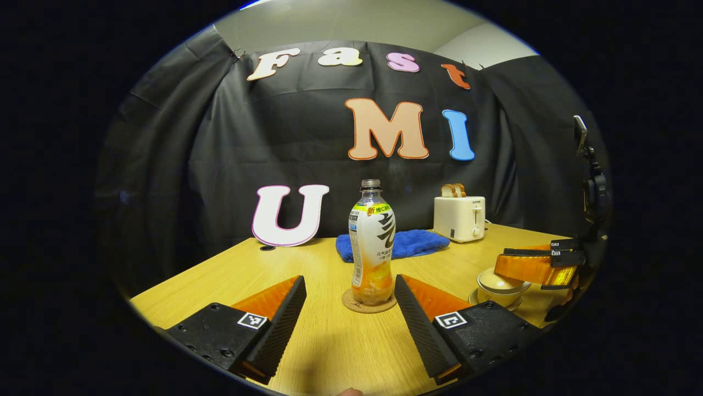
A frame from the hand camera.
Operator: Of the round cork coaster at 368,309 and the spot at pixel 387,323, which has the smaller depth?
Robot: the spot at pixel 387,323
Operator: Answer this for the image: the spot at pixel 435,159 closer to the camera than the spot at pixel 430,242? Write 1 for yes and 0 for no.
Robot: 0
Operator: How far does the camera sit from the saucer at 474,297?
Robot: 0.173 metres
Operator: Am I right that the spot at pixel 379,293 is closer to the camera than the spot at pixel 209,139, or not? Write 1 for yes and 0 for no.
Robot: 1
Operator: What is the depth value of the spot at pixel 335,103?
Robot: 0.653 metres
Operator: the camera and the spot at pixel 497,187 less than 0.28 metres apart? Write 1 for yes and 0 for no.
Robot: 0
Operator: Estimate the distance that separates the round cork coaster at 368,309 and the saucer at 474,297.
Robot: 0.160 metres
